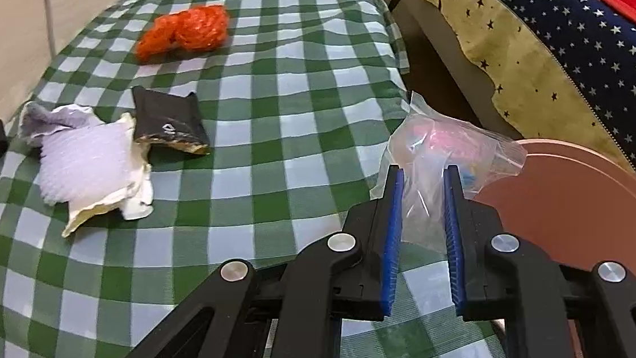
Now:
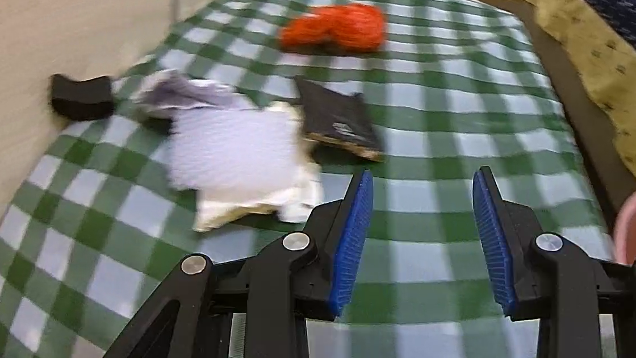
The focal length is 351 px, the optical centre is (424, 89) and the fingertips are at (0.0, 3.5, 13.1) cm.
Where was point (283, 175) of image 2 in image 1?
[118, 179]
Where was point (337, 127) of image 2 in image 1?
[165, 128]
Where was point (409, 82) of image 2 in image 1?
[241, 73]
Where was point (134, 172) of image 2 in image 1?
[23, 197]
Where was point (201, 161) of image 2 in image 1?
[59, 177]
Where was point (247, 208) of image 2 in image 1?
[89, 211]
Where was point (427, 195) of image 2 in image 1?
[245, 179]
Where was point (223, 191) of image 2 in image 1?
[79, 200]
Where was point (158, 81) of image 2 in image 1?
[24, 114]
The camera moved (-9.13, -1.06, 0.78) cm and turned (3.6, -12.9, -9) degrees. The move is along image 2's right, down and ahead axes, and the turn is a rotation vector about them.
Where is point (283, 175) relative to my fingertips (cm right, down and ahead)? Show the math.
In image 1: (118, 179)
Lens distortion: too large to triangulate
Depth by eye ~ 19.8 cm
Right of the camera ~ -8.6 cm
Down from the camera ~ 5.3 cm
From the fingertips = (right, down, depth) - fingertips = (-8.6, 5.3, 19.8) - (0.0, 3.5, 13.1) = (-8.6, 1.8, 6.7) cm
Would closing now pinch that exact spot? no
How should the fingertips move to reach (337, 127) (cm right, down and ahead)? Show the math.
In image 1: (165, 128)
Lens distortion: too large to triangulate
Depth by eye ~ 25.2 cm
Right of the camera ~ -6.5 cm
Down from the camera ~ 2.8 cm
From the fingertips = (right, down, depth) - fingertips = (-6.5, 2.8, 25.2) - (0.0, 3.5, 13.1) = (-6.5, -0.7, 12.1) cm
Would closing now pinch that exact spot? no
